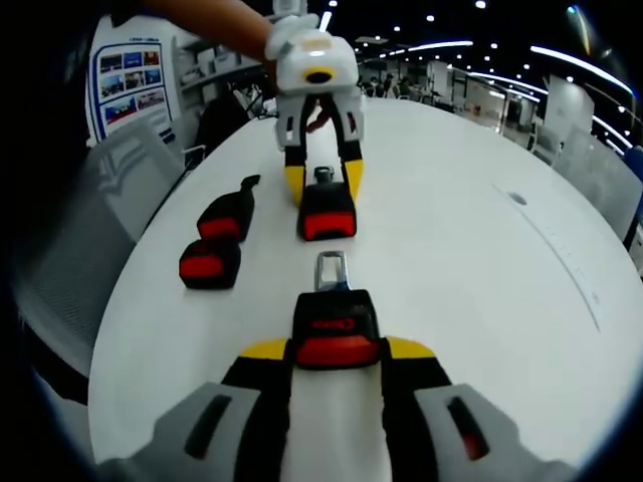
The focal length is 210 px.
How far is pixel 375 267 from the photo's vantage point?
16.9 cm

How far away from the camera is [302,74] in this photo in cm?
13.7

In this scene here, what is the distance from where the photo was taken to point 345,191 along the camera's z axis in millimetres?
205

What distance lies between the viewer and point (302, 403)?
0.321 feet

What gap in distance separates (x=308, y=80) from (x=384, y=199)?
0.513 ft

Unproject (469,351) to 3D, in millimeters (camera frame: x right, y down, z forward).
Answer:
(96, 73, 109)

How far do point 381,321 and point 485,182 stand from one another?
0.324 m

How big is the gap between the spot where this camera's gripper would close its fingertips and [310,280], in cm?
5.4

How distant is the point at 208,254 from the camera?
0.146 m

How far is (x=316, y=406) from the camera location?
0.096m

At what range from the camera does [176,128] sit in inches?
60.08

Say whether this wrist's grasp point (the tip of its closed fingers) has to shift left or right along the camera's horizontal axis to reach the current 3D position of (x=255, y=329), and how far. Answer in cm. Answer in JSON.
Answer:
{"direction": "left", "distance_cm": 5.6}

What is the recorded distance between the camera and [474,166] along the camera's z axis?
0.335m

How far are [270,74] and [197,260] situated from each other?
217 mm

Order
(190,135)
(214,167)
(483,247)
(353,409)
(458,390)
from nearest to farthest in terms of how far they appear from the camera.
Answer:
1. (458,390)
2. (353,409)
3. (483,247)
4. (214,167)
5. (190,135)

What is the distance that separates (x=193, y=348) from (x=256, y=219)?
15.1 centimetres

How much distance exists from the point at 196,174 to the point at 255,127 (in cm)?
41.0

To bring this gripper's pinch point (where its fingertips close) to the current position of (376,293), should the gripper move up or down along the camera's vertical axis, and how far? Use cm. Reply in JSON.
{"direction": "up", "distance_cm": 2.6}

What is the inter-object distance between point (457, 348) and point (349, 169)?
191 millimetres

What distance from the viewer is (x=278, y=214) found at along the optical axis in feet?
0.753

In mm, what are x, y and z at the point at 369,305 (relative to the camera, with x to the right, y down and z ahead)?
(23, 35, 118)

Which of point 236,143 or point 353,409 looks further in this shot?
point 236,143

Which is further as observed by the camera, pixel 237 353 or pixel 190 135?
pixel 190 135

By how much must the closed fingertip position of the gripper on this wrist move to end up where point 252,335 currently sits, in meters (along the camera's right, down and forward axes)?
(-0.057, 0.000, 0.005)

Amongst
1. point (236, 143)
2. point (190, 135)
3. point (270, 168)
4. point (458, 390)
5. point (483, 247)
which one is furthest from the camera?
point (190, 135)

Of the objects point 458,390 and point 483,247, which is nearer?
point 458,390

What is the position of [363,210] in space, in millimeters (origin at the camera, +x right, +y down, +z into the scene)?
(37, -39, 227)
